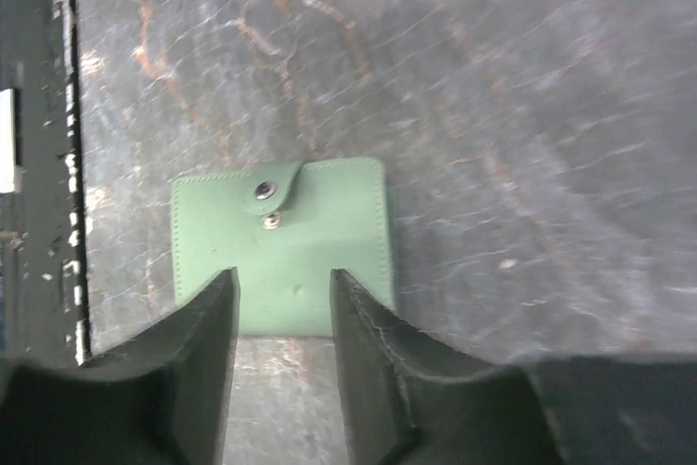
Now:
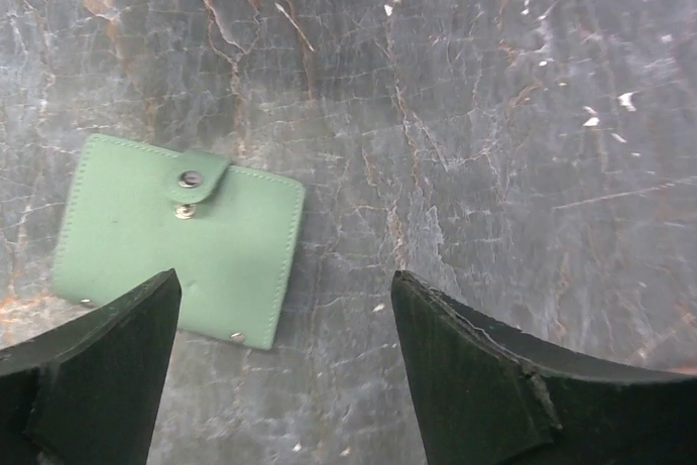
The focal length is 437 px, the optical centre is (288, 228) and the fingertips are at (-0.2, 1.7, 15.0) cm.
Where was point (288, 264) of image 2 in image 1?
[387, 243]
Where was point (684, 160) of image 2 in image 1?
out of view
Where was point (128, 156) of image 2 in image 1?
[209, 188]
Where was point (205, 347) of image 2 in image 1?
[332, 348]
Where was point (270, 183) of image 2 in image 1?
[344, 168]
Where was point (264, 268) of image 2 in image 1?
[363, 253]
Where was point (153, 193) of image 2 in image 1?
[238, 213]
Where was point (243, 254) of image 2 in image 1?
[338, 246]
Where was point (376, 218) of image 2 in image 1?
[474, 169]
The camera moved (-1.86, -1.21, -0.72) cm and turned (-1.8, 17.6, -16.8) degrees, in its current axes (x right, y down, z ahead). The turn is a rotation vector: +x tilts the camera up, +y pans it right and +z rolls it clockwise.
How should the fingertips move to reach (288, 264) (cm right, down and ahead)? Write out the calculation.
Match in image 1: (387, 243)
Lens distortion: small
With the camera's turn undone = (387, 243) rotated by (1.8, -17.6, 16.8) degrees = (247, 237)
Shift in x = 247 − 288 = -41 px
Pixels from centre = 247 − 288 = -41 px
Depth = (focal length × move right − pixels from centre × move ahead) / shift = (437 × (-1.86) − (-41) × (-0.72)) / (-41) = (-812.82 − 29.52) / (-41) = -842.34 / (-41) = 20.5 cm
Right of the camera = (x − centre x) × depth / focal length = (288 − 288) × 20.5 / 437 = 0.0 cm
Down from the camera = (y − centre y) × depth / focal length = (264 − 228) × 20.5 / 437 = 1.7 cm
From the fingertips = (right, down, depth) − fingertips = (0.0, 1.7, 20.5) − (-0.2, 1.7, 15.0) = (0.2, 0.0, 5.5) cm
Between the fingers? no
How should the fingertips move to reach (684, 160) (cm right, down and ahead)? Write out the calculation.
Match in image 1: out of view, so can't triangulate
Depth ≈ 24.2 cm
Right of the camera ≈ 22.2 cm
Down from the camera ≈ -3.8 cm
From the fingertips = (right, down, depth) − fingertips = (22.2, -3.8, 24.2) − (-0.2, 1.7, 15.0) = (22.4, -5.5, 9.2) cm
Between the fingers? no
